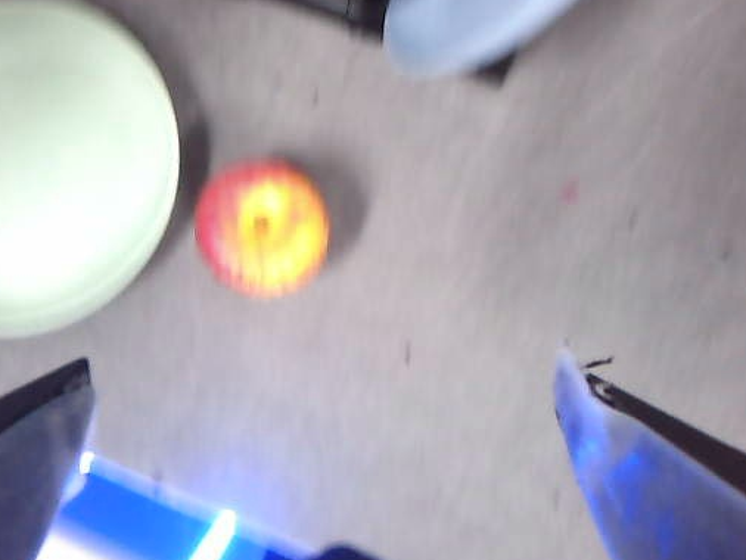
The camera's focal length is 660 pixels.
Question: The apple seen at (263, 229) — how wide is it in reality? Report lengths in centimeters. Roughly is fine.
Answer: 7 centimeters

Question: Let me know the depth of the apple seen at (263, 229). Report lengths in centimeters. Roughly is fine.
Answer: 34 centimeters

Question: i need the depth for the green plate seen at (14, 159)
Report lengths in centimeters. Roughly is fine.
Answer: 41 centimeters

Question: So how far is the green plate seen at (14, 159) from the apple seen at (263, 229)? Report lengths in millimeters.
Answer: 181 millimeters

